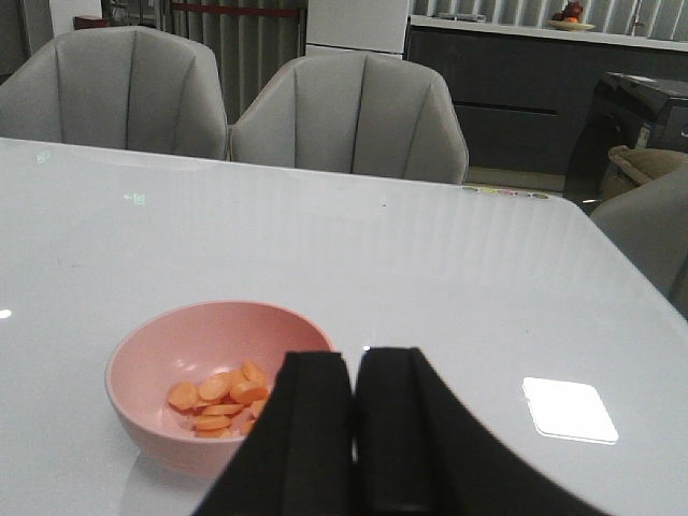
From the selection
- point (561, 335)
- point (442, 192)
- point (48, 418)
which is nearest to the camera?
point (48, 418)

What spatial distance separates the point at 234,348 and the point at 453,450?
0.33m

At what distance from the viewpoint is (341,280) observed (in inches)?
21.46

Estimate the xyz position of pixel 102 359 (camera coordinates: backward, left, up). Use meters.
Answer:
(-0.403, 0.186, -0.086)

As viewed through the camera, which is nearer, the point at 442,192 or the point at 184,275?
the point at 184,275

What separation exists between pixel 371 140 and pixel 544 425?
32.85 inches

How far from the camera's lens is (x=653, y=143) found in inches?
63.31

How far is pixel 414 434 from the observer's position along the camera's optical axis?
9.0 cm

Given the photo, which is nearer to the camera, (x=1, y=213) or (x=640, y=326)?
(x=640, y=326)

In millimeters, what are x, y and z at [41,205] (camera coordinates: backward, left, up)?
(-650, 375, 50)

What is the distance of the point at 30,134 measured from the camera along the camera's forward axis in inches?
42.82

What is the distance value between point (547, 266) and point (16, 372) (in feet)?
1.76

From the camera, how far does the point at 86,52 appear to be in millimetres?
1122

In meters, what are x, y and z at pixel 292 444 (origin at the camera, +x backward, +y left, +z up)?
(-0.085, 0.009, -0.032)

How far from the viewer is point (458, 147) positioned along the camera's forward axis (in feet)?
3.33

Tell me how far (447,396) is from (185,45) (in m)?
1.19

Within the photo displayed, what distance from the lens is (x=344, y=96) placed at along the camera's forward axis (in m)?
1.14

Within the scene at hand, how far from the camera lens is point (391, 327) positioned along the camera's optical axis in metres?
0.48

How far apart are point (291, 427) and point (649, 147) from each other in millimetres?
1824

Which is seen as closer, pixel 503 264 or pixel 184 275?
pixel 184 275

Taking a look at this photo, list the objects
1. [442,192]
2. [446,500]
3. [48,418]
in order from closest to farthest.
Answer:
1. [446,500]
2. [48,418]
3. [442,192]

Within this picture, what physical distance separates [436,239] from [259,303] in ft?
1.09

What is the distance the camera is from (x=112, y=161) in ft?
2.71
